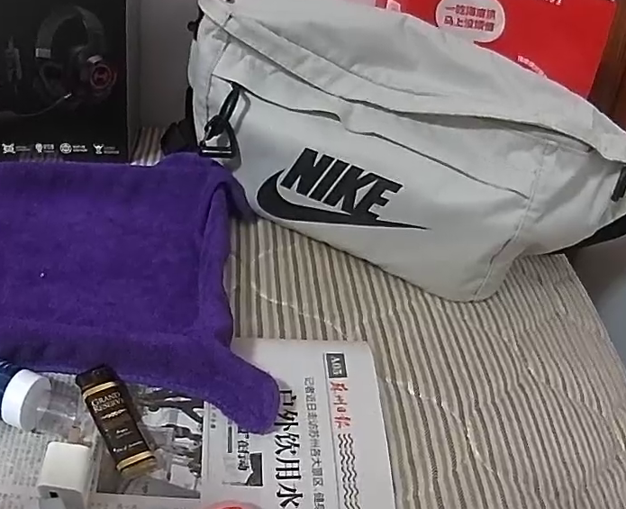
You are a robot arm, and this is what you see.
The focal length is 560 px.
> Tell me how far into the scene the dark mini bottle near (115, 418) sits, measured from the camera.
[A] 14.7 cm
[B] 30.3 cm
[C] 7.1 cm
B
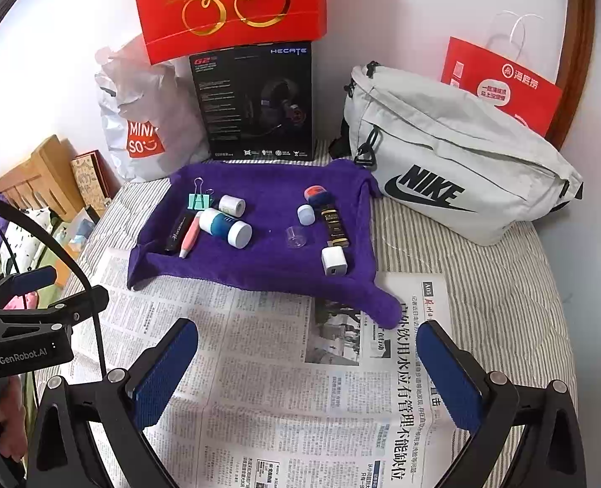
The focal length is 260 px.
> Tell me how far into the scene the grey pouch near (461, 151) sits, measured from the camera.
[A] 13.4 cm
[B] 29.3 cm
B
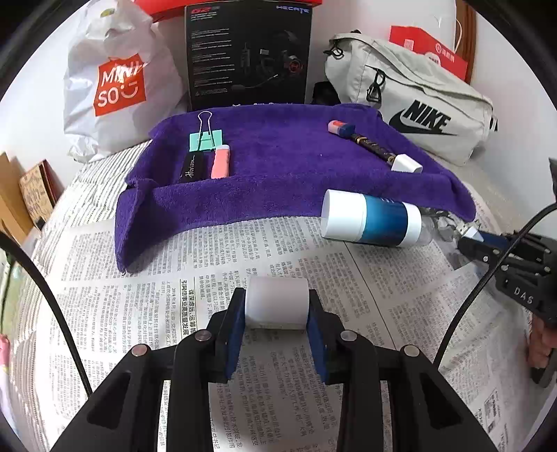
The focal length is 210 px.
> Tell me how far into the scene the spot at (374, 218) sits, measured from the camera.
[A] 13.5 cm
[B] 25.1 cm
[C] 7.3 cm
A
